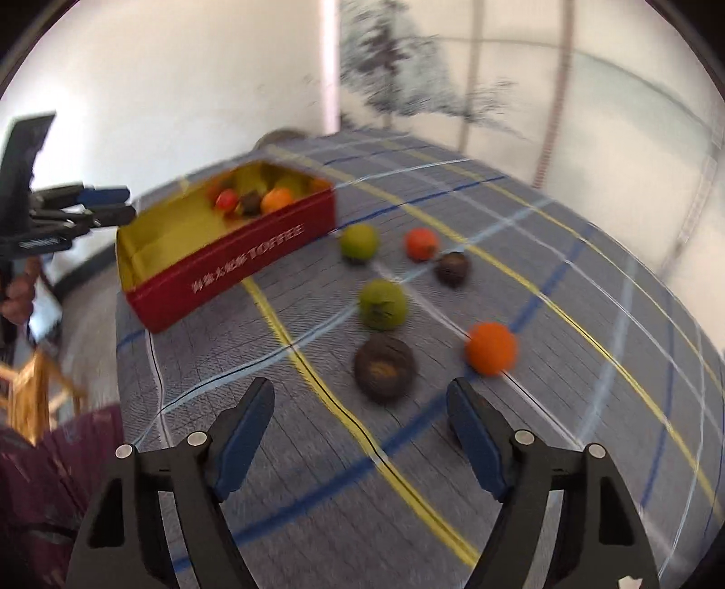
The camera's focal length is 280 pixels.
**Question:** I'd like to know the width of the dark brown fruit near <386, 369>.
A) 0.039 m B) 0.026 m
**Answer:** A) 0.039 m

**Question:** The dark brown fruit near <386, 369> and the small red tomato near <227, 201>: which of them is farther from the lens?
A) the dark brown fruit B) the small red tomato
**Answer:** B) the small red tomato

